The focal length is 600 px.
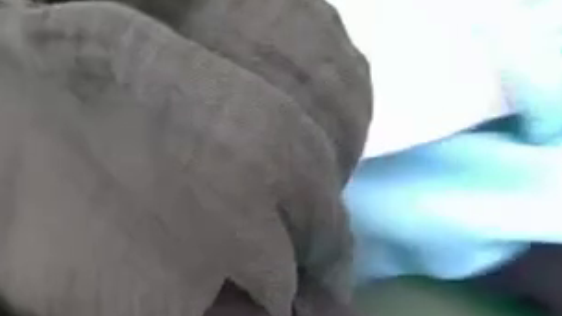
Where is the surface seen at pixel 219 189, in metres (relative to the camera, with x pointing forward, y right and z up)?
(0.098, -0.010, -0.005)

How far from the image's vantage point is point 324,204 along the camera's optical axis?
0.100 m

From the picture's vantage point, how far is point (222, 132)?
0.098 m

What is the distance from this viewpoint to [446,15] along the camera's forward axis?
15.1 centimetres

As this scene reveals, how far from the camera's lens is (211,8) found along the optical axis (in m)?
0.114

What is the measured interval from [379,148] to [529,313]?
11.2cm

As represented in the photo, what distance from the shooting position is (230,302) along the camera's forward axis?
89 mm

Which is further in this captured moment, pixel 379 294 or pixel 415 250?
pixel 379 294

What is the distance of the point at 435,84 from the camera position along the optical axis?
15.0 cm

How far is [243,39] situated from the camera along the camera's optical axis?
0.111 metres

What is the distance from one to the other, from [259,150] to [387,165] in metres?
0.064

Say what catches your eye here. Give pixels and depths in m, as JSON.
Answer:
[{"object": "dark green garment", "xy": [233, 276], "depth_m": 0.097}]

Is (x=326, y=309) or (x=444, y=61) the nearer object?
(x=326, y=309)

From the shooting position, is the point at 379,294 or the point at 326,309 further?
the point at 379,294

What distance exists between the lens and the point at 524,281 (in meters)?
0.180

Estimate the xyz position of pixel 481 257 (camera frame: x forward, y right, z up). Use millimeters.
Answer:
(158, 50, -26)
